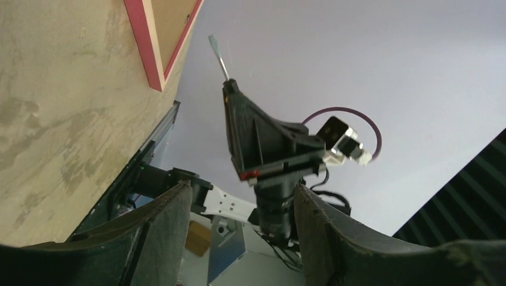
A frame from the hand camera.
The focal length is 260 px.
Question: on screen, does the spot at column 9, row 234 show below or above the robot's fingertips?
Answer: Below

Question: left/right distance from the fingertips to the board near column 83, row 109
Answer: Left: 154 millimetres

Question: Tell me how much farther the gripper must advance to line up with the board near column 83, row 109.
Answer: About 103 millimetres

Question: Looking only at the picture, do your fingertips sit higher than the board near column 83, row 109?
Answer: No

